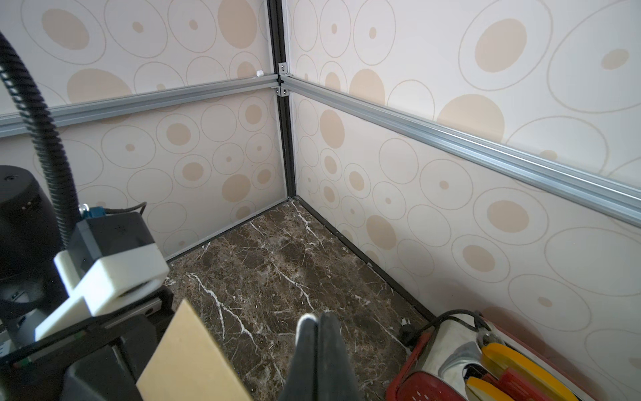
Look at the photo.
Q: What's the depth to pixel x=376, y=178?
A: 0.592 m.
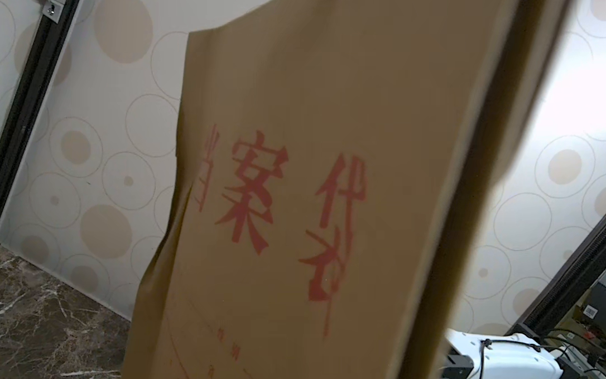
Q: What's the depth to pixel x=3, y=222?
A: 0.749 m.
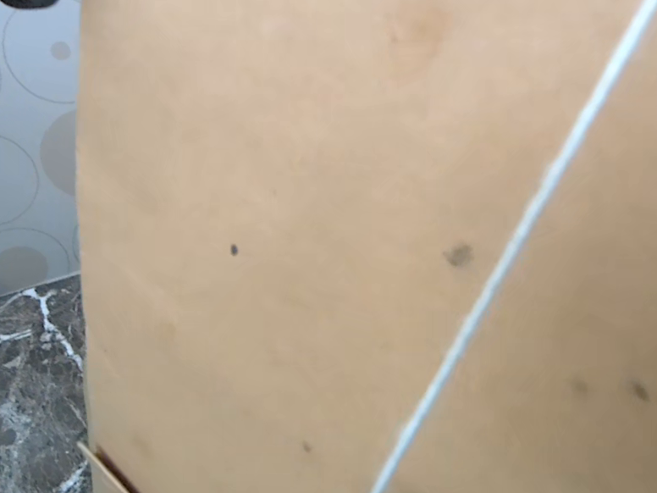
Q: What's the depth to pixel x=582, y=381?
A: 0.079 m.
